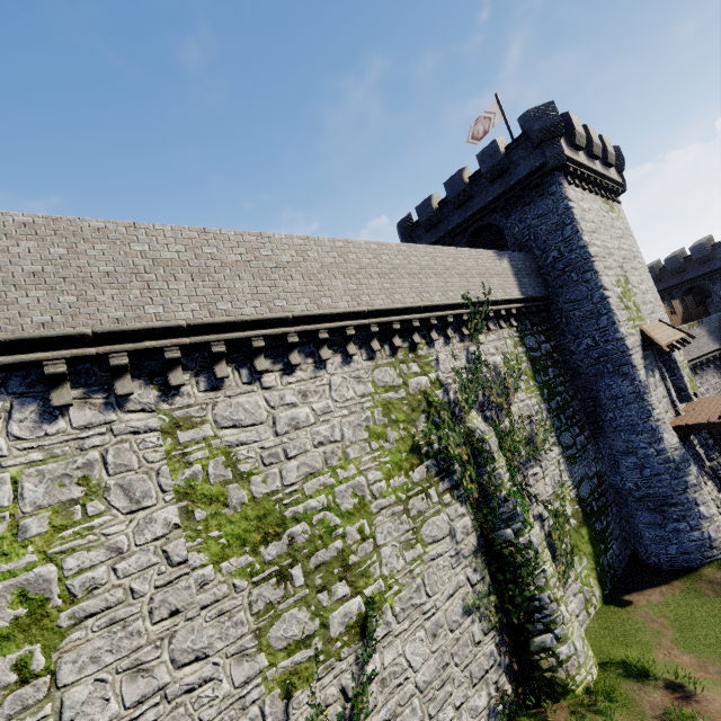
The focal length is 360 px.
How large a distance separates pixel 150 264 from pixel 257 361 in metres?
3.22

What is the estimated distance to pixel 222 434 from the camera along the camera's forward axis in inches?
332

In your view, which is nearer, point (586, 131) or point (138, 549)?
point (138, 549)

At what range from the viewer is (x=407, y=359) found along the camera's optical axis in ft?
41.6

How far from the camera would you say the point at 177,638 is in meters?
6.93

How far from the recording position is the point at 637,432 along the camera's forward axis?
1719 centimetres

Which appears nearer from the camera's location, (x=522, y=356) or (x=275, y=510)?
(x=275, y=510)

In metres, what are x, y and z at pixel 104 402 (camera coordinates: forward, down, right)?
(7.29, 0.85, -5.18)

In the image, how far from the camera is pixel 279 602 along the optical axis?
815cm

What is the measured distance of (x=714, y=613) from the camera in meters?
13.8

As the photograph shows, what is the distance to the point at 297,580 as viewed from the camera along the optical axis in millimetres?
8508

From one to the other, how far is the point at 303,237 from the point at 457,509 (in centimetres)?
1012

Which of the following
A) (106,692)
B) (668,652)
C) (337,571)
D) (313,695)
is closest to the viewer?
(106,692)

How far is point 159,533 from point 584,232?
21.5 metres

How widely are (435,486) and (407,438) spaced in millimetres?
1845

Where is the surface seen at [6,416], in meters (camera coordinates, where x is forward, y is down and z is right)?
(6.41, 0.99, -6.30)

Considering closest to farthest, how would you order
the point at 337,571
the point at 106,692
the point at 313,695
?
the point at 106,692
the point at 313,695
the point at 337,571

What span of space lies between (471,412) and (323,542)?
7.41 metres

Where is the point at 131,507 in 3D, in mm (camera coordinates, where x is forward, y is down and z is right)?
(7078, 2887, -4501)

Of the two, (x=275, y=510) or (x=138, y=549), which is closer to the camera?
(x=138, y=549)

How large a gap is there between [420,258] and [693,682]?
15.5 m

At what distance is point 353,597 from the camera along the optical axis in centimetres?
916

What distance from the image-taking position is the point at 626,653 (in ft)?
39.6
